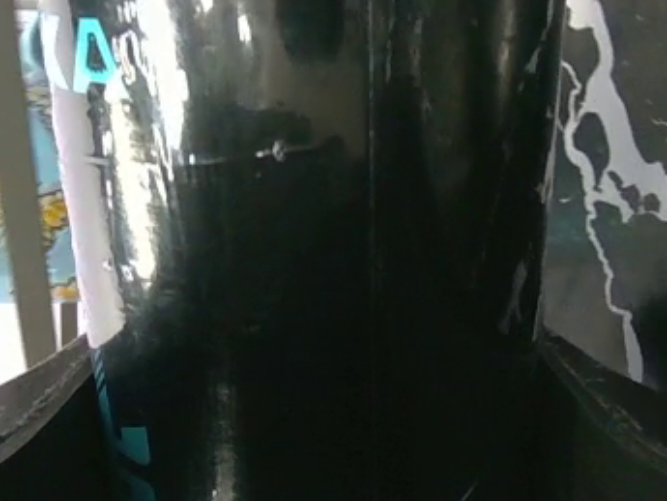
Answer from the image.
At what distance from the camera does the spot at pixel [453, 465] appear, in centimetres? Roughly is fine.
Roughly 9 centimetres.
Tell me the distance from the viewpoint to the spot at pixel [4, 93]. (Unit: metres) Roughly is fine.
Roughly 0.16 metres.
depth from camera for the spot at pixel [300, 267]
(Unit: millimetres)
Roughly 79 millimetres.
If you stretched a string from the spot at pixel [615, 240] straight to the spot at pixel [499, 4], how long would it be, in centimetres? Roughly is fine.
Roughly 8 centimetres.
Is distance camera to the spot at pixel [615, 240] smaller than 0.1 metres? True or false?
False.
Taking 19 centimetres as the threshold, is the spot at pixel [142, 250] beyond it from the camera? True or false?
False.
